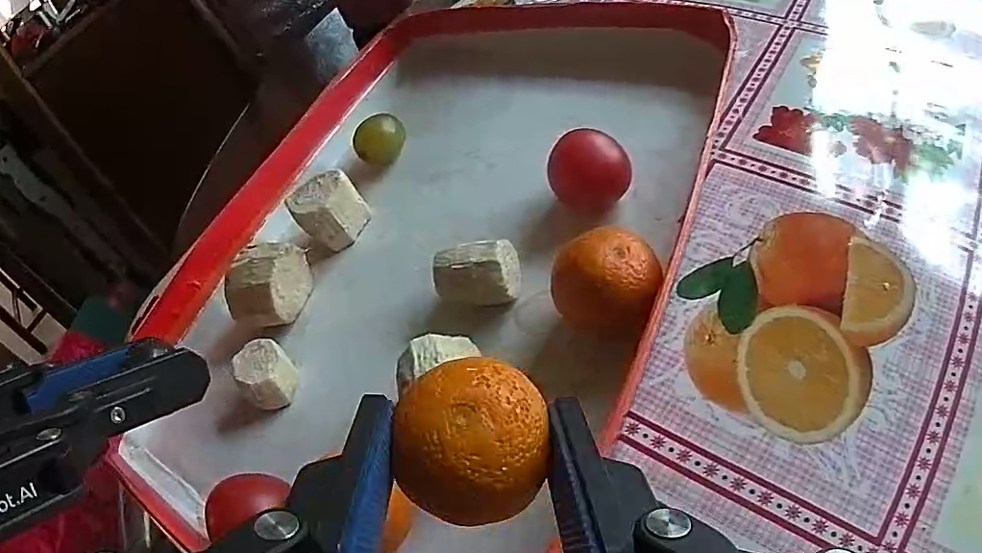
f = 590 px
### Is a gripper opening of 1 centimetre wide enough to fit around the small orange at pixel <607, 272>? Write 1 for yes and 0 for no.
0

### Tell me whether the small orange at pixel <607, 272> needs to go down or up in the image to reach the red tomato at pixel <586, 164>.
up

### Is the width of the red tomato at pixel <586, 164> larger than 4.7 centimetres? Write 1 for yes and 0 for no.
0

